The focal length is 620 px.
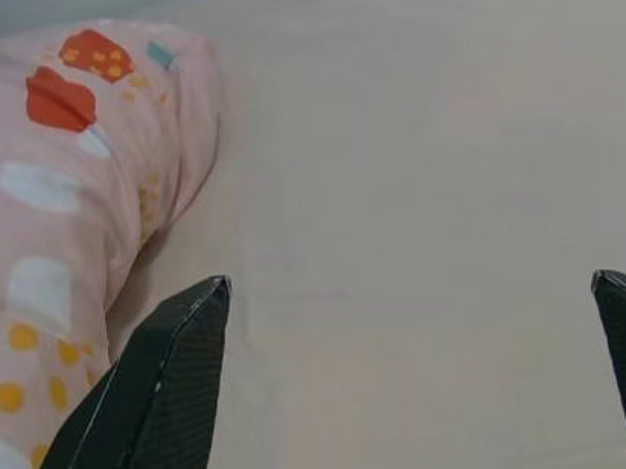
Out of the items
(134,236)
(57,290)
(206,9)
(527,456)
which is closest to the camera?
(527,456)

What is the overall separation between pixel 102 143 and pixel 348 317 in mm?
194

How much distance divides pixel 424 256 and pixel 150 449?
11.05 inches

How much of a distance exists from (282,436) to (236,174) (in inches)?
9.16

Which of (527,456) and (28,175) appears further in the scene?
(28,175)

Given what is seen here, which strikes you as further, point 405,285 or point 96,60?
point 96,60

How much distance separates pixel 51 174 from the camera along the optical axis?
35.2 centimetres

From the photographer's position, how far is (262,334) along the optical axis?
0.343m

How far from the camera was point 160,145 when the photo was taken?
0.466m

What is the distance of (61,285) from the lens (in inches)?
12.65

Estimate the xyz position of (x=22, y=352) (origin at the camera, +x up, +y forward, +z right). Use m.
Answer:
(-0.051, 0.283, -0.126)

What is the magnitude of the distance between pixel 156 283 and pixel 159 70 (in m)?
0.183

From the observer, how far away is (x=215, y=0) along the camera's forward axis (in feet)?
2.665

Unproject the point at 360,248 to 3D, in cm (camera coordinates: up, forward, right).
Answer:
(-0.8, 36.8, 2.8)

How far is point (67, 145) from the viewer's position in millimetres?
376

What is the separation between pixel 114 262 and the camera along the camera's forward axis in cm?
38.6

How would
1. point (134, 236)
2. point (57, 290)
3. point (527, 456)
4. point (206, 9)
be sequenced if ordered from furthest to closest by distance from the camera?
point (206, 9) → point (134, 236) → point (57, 290) → point (527, 456)

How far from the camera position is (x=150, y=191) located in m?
0.443

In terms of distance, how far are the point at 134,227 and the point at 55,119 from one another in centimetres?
8.1

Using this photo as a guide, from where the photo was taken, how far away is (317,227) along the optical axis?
0.396 meters

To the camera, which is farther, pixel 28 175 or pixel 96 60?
pixel 96 60

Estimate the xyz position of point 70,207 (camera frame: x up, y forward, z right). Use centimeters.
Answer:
(1.5, 35.0, -13.2)

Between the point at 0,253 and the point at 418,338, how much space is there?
0.201 meters
